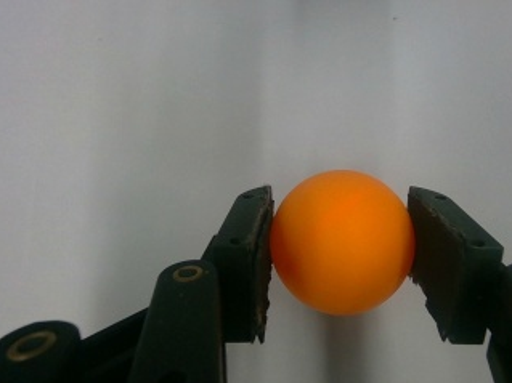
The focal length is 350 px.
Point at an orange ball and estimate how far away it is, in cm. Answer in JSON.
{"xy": [341, 233], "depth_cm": 7.8}
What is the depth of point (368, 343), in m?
0.131
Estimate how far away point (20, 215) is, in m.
0.149
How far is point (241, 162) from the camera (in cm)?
14.7
